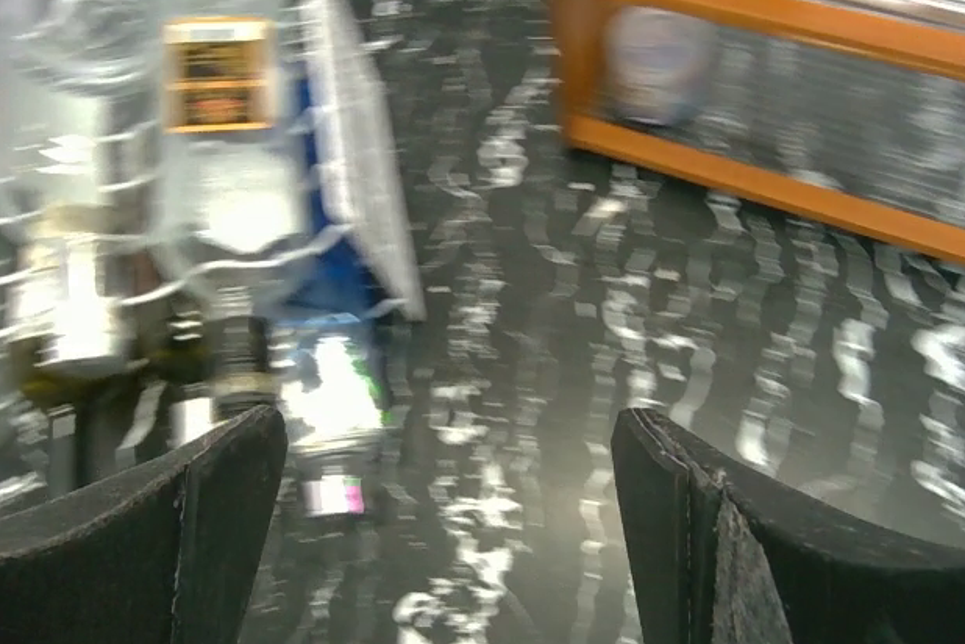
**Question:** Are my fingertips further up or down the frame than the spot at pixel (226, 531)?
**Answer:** Up.

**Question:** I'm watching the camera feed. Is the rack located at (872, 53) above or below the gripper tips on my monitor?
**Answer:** Above.

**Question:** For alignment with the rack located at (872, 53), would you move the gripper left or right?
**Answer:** Right.

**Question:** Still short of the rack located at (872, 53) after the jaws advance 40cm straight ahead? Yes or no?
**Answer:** No.

